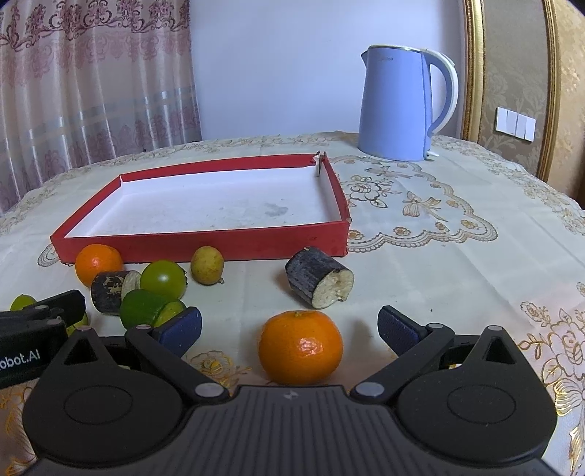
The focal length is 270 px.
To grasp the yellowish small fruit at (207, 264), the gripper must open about 3 cm.
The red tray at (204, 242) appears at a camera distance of 22 cm.
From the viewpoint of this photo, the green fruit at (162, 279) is 18 cm away.
